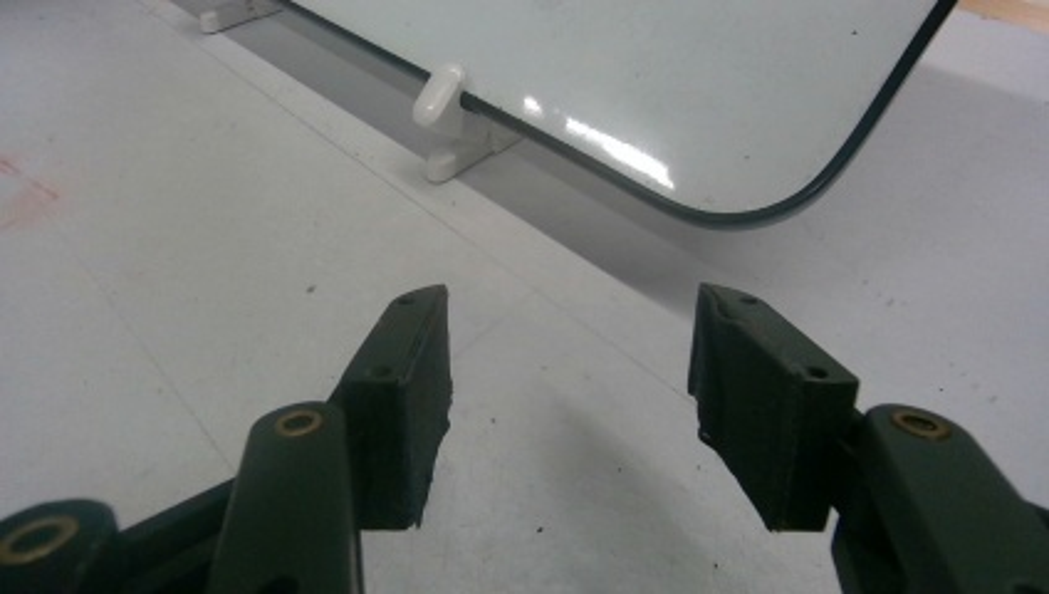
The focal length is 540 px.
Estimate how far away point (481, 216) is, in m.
0.19
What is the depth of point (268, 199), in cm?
19.1
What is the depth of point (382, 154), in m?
0.21
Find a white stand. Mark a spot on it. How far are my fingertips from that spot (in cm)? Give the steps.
Where the fingertips would meet: pixel (566, 328), depth ≈ 11.2 cm
White stand: pixel (483, 139), depth ≈ 19.5 cm
Ahead = object depth - fingertip depth = 19.5 - 11.2 = 8.3 cm
Right of the fingertips ≈ -2.3 cm
Down from the fingertips ≈ -6.3 cm
Distance = sqrt(ahead^2 + right^2 + down^2) = sqrt(8.3^2 + (-2.3)^2 + (-6.3)^2) = 10.7 cm
